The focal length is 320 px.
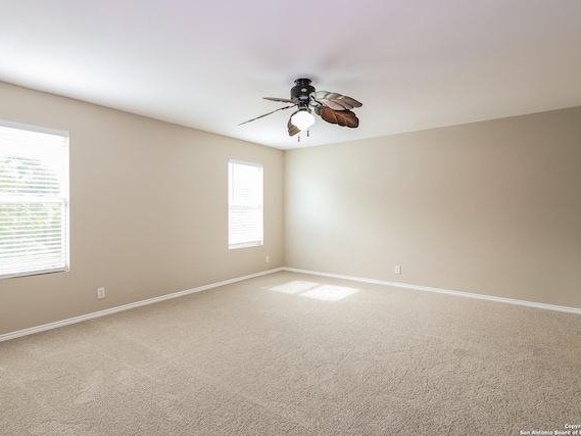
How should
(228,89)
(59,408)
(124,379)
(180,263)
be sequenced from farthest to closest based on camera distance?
(180,263)
(228,89)
(124,379)
(59,408)

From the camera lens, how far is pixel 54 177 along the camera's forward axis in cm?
339

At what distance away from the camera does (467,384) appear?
234cm

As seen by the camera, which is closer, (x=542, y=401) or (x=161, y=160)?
(x=542, y=401)

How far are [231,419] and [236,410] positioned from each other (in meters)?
0.08

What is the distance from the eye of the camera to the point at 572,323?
11.9ft

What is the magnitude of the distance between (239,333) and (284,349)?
0.59 meters

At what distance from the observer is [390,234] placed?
5.33 meters

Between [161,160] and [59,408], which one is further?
[161,160]

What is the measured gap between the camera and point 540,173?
164 inches

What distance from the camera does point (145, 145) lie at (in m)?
4.20

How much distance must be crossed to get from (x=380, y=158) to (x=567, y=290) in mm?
2984

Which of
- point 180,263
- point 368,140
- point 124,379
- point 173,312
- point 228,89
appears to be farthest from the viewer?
point 368,140

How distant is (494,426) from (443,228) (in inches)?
131

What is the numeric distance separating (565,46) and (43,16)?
3.65m

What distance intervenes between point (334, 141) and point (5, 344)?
512cm

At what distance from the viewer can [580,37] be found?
7.66 feet

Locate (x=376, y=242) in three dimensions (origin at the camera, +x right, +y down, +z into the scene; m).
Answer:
(1.44, 0.41, 5.47)

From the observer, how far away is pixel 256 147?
5.93 m

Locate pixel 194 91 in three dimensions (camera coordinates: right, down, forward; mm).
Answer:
(-998, -1314, 3312)

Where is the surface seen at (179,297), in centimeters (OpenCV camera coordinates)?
(-159, 114, 455)

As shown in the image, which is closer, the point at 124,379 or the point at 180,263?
the point at 124,379

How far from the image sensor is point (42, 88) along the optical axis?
317cm
